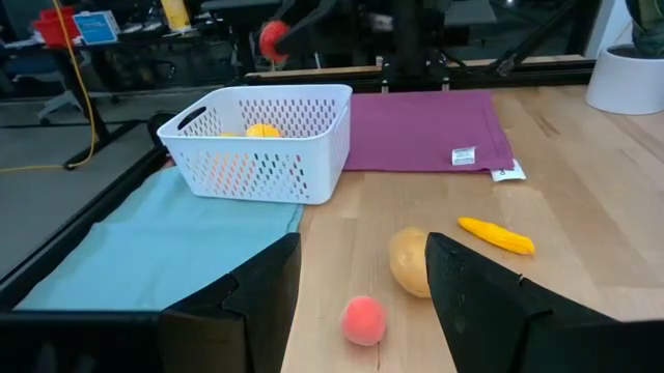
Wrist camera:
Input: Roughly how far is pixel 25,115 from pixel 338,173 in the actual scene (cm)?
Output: around 412.5 centimeters
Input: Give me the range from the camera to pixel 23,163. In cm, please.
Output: around 233.9 centimeters
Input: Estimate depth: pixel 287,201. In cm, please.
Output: around 35.4 centimeters
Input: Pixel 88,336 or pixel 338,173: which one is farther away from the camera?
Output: pixel 338,173
